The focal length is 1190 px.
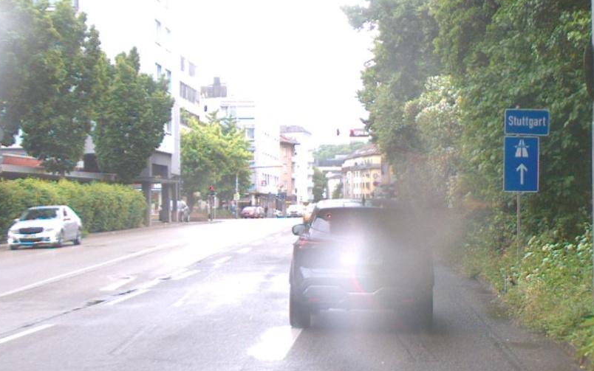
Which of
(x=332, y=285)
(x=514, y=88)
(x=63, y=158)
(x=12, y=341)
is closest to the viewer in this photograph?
(x=12, y=341)

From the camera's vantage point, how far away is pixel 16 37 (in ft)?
144

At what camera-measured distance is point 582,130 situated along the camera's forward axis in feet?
70.9

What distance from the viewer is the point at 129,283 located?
22.4 meters

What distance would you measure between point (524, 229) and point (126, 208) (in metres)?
46.3

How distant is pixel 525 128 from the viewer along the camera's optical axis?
65.6 feet

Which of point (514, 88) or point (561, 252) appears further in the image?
point (514, 88)

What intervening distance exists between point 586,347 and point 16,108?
1513 inches

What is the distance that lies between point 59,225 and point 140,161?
103 feet

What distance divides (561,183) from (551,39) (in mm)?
4972

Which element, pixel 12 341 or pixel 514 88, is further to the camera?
pixel 514 88

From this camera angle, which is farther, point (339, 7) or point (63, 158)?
point (63, 158)

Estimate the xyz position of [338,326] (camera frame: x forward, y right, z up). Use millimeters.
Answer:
(14197, 494, -1606)

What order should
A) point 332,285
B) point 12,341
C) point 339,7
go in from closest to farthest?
1. point 12,341
2. point 332,285
3. point 339,7

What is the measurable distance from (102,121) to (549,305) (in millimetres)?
58759

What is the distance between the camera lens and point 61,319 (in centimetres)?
1560

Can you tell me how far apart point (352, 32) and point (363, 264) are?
2776cm

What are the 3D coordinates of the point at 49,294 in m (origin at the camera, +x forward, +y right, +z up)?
(19.52, -4.02, -1.70)

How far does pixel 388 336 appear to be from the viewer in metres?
13.9

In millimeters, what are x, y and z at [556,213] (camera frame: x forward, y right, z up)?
(21638, 4750, -483)

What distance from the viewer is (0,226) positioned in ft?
145

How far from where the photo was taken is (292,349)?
13.5 meters

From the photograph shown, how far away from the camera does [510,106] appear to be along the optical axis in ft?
71.8
